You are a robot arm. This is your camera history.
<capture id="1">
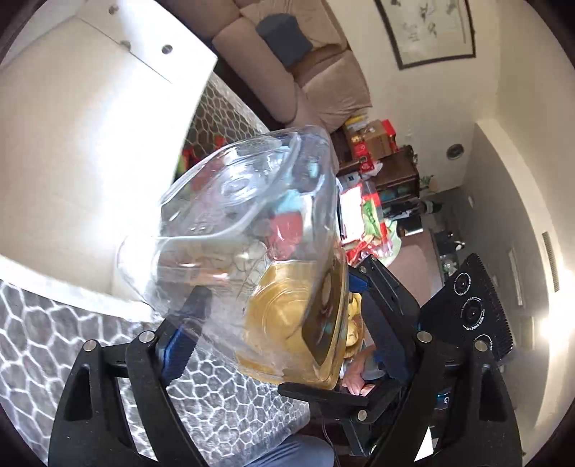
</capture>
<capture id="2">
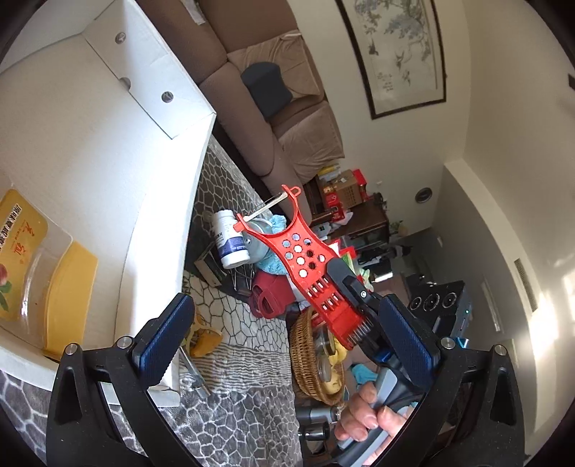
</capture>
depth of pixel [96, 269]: 0.16 m.
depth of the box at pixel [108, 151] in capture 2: 0.20 m.
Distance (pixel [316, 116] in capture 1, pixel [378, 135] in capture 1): 0.90 m.
